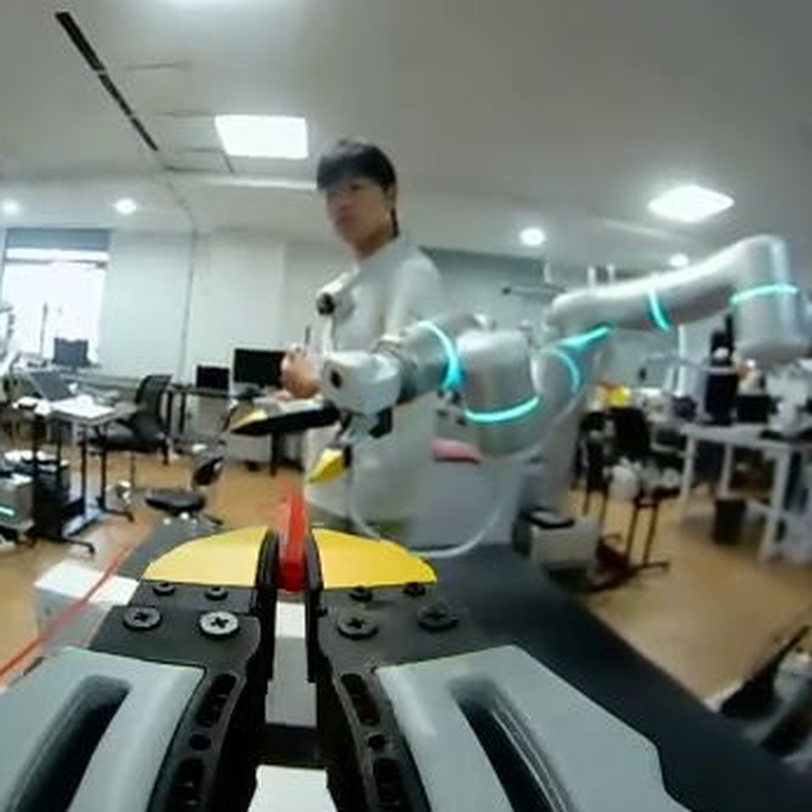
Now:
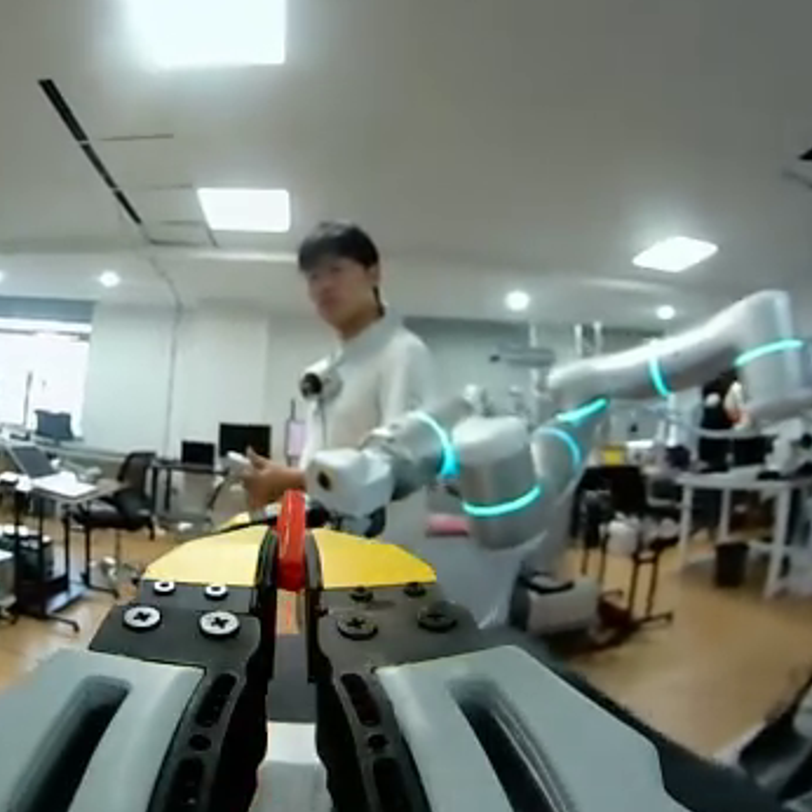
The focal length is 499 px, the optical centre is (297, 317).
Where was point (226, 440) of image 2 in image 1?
[241, 365]
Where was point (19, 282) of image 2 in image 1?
[36, 213]
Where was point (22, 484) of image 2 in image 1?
[40, 408]
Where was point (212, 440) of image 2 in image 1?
[227, 365]
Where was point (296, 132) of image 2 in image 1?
[314, 61]
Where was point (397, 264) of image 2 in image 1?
[416, 194]
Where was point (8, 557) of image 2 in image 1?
[26, 481]
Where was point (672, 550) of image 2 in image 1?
[672, 500]
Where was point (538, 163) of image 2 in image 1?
[556, 101]
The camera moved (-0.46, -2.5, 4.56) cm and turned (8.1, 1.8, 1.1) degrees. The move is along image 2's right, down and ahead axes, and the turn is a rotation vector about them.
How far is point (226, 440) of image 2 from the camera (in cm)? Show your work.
In image 1: (241, 365)
Lens distortion: small
With the camera's turn undone = (241, 365) rotated by (-8.1, -1.8, -1.1) degrees = (225, 439)
Disparity in x = 225 - 226 = -1 px, too small to triangulate
Estimated depth ≈ 461.8 cm
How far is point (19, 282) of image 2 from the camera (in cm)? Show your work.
In image 1: (36, 213)
Lens distortion: too large to triangulate
Estimated depth ≈ 471.3 cm
